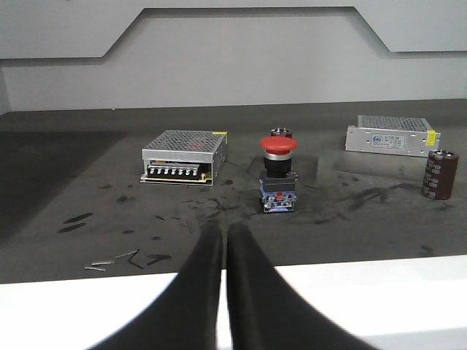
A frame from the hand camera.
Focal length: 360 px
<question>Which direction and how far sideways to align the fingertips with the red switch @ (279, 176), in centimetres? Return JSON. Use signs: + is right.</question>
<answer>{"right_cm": 6.1}</answer>
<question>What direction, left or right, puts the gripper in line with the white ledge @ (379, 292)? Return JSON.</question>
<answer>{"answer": "right"}</answer>
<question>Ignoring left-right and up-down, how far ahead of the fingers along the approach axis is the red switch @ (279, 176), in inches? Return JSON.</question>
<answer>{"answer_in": 9.6}</answer>
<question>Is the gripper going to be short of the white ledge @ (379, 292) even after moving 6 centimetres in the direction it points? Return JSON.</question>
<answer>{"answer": true}</answer>
